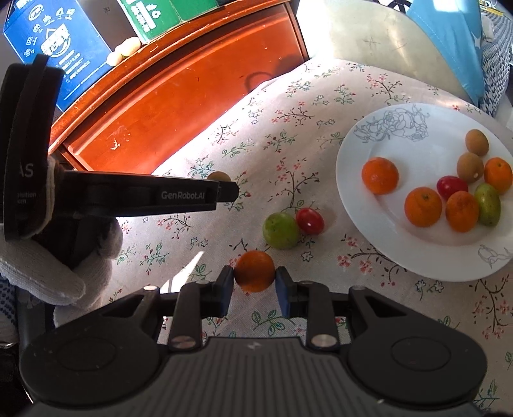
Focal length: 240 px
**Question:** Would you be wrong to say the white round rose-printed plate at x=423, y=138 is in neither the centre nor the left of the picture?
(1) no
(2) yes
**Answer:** 1

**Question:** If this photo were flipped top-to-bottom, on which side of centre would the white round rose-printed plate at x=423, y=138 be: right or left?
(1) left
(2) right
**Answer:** 2

